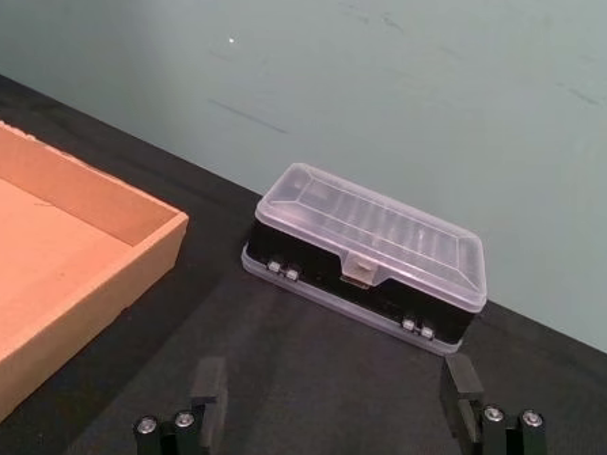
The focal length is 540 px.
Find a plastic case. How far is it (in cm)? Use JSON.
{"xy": [378, 260], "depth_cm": 32.7}
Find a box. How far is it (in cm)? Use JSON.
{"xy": [3, 249], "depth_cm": 30.1}
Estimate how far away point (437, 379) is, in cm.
31.8
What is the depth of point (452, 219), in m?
0.678
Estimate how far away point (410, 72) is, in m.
0.633
